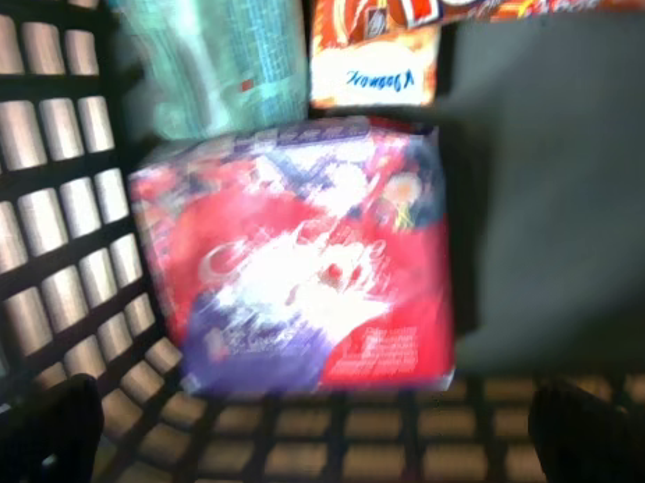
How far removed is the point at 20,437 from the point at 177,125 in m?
0.15

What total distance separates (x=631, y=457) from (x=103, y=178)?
22.5 cm

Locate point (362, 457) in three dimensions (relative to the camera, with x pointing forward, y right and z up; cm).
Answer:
(20.6, 1.8, -9.9)

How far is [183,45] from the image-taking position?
0.17m

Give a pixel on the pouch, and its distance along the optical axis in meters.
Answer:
(302,255), 0.192 meters

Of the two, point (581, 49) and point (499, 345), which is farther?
point (499, 345)

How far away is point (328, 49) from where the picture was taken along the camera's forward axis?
0.19 meters

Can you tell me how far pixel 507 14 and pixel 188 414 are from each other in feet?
0.78

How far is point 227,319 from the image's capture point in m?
0.20

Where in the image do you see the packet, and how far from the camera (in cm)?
(212, 46), 17.6 cm

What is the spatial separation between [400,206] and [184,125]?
0.330ft

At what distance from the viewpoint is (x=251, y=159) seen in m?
0.18

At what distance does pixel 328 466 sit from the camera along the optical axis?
7.97 inches

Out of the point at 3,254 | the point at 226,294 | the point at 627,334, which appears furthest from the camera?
the point at 627,334

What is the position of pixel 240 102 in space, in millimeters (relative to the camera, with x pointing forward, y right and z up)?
(191, -35, 59)

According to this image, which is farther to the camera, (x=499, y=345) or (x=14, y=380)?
(x=499, y=345)

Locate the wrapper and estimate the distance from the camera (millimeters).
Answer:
[372,46], 188 millimeters

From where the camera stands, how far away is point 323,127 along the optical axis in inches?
7.46

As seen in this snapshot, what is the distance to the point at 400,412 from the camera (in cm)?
22.8

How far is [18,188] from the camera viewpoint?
17.3 cm
